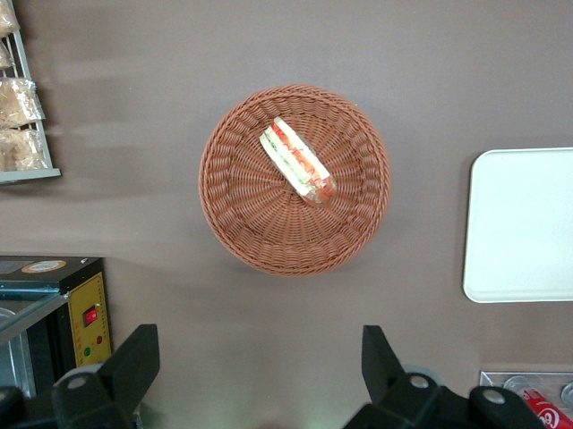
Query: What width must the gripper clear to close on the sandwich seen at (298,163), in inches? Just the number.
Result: 2.0
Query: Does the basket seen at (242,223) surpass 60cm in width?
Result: No
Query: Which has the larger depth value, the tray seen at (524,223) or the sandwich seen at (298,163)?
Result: tray
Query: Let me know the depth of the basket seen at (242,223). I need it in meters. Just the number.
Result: 0.585
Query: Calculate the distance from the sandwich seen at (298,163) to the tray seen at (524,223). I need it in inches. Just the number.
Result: 16.1
